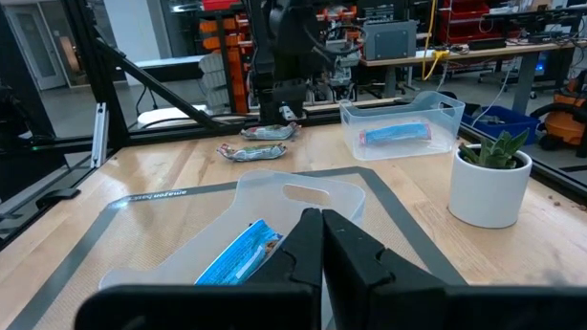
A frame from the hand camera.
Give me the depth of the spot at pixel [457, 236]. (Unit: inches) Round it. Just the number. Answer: 13
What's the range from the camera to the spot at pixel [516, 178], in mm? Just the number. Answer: 323
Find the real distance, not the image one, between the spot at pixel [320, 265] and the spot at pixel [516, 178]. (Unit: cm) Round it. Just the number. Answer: 34
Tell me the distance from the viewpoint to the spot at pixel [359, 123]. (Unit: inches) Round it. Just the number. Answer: 21
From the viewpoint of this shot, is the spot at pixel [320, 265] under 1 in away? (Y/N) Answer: N
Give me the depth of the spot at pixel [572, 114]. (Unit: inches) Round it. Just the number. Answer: 100
